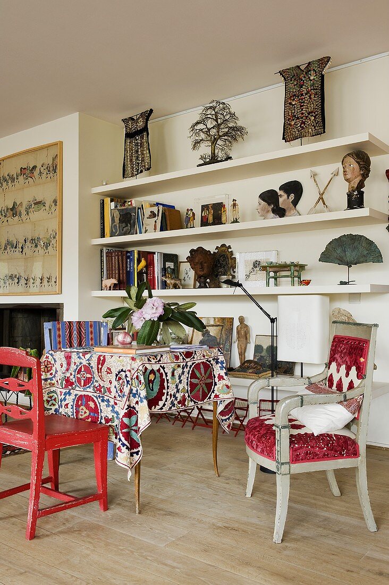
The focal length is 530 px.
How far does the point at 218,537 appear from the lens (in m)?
2.34

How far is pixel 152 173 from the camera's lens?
506cm

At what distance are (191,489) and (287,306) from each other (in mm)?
1229

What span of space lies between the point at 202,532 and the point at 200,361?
0.88m

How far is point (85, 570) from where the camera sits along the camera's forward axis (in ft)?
6.74

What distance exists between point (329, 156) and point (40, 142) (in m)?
2.89

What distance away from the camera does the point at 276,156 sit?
385 centimetres

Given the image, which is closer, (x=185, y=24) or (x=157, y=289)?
(x=185, y=24)

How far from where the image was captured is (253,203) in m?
4.42

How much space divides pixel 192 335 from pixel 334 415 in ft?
7.69

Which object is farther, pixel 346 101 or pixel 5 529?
pixel 346 101

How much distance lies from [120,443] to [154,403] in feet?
0.85

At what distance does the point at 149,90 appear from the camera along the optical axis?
4.38 m

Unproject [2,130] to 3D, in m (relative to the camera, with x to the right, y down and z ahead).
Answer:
(-1.96, -1.65, 5.37)

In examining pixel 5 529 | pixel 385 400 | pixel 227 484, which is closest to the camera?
pixel 5 529

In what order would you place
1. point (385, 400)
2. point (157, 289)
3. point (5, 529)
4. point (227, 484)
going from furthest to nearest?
1. point (157, 289)
2. point (385, 400)
3. point (227, 484)
4. point (5, 529)

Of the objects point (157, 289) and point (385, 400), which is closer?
point (385, 400)

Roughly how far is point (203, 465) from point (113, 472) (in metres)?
0.57

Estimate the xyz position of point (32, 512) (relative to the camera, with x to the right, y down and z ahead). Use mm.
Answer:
(-716, 972, 2326)

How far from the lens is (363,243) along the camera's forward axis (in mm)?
3584

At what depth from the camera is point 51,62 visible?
387 centimetres

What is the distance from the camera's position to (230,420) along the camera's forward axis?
3.13 m

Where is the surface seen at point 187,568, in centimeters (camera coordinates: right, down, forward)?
(-3, 109, 207)
